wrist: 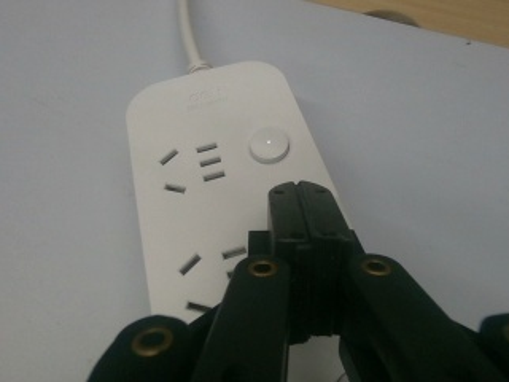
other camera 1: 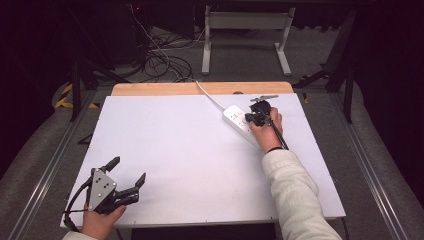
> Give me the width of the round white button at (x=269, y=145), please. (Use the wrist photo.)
Approx. 1.4 cm
